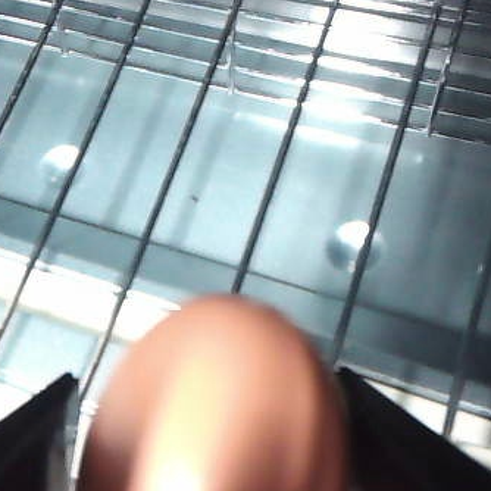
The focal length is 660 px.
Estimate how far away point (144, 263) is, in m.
0.198
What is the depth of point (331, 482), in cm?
9.9
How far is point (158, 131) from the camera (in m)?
0.224
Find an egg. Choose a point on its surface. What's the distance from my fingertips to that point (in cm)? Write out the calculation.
Where the fingertips would meet: pixel (209, 392), depth ≈ 12.3 cm
Egg: pixel (213, 481), depth ≈ 9.5 cm
Ahead = object depth - fingertip depth = 9.5 - 12.3 = -2.8 cm
Right of the fingertips ≈ 0.0 cm
Down from the fingertips ≈ 0.6 cm
Total distance = √(ahead² + right² + down²) = √((-2.8)² + 0.0² + 0.6²) = 2.9 cm
